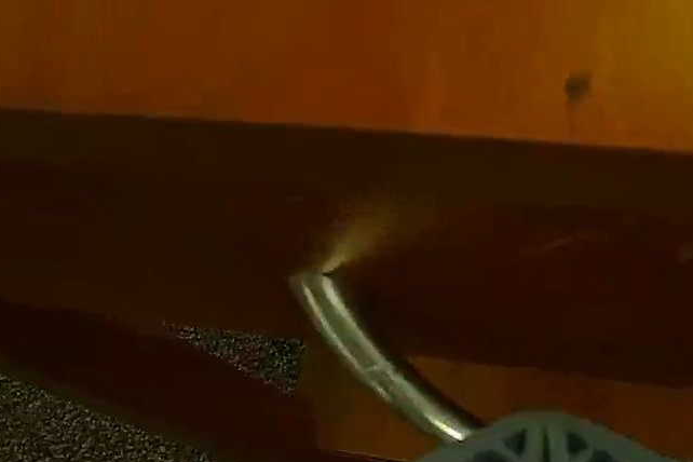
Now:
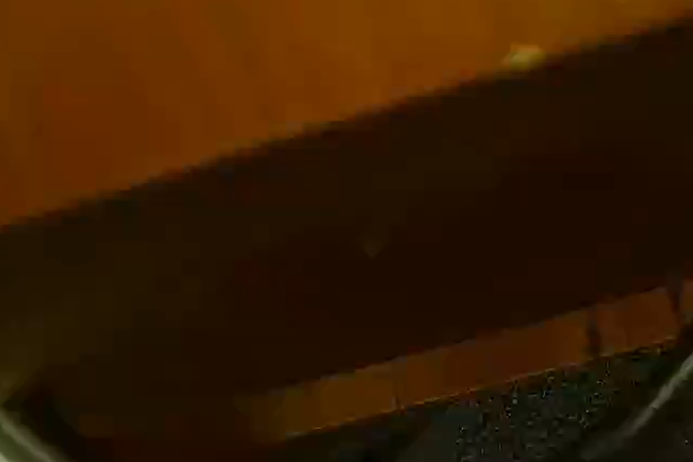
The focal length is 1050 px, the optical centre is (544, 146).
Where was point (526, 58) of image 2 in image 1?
out of view
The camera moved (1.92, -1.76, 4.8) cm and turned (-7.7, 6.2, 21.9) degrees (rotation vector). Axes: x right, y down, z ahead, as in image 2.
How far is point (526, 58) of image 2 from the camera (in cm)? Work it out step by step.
Same point in image 1: out of view, so can't triangulate
Depth ≈ 5.0 cm
